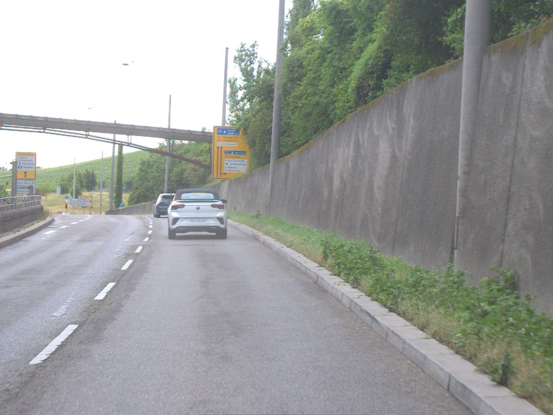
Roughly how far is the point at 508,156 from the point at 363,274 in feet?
10.5

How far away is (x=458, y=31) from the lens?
23832 millimetres

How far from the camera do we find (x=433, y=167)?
1916 centimetres

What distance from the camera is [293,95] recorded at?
175ft

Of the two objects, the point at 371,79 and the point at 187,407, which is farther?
the point at 371,79

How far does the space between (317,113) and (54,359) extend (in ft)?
116

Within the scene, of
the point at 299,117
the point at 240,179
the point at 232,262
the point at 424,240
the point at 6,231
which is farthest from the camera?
the point at 240,179

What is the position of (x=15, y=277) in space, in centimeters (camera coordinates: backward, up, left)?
(-2010, -119, 443)

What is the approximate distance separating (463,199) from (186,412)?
901 centimetres

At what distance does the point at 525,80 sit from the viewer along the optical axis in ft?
45.7

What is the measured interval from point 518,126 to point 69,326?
5682 millimetres

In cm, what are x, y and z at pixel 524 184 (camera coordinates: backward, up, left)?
(-1325, 26, -277)

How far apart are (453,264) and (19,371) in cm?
781

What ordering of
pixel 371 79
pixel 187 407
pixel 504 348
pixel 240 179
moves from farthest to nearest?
pixel 240 179 > pixel 371 79 > pixel 504 348 > pixel 187 407

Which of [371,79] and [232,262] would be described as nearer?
[232,262]

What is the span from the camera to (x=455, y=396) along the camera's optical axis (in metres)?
8.88

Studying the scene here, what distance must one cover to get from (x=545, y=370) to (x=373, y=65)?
87.9 ft

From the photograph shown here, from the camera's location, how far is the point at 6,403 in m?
8.60

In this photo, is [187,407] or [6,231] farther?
[6,231]

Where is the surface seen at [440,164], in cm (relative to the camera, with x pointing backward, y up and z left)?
(-1850, 67, -256)

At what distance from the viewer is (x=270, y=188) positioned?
54965 millimetres

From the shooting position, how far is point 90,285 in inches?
743

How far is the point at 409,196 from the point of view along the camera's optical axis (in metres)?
21.0
